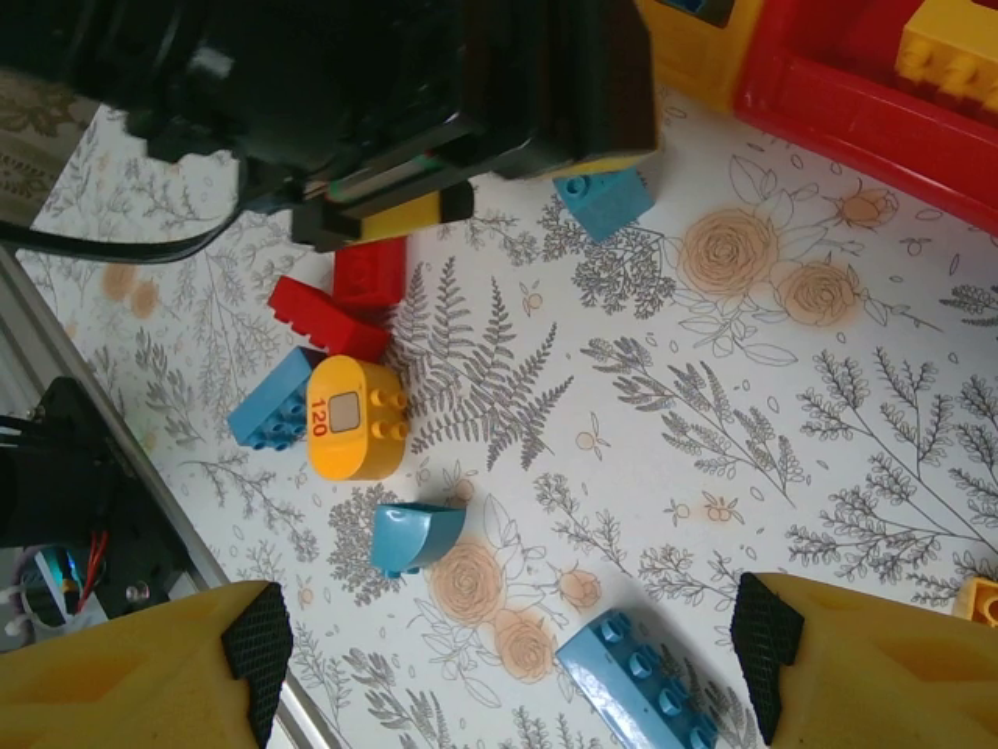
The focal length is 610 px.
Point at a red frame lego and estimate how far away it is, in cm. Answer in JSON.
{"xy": [300, 305], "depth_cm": 32.8}
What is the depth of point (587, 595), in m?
0.27
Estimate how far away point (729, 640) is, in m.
0.24
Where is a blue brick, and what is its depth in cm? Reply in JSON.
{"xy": [643, 702], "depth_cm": 22.2}
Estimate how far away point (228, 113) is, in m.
0.13
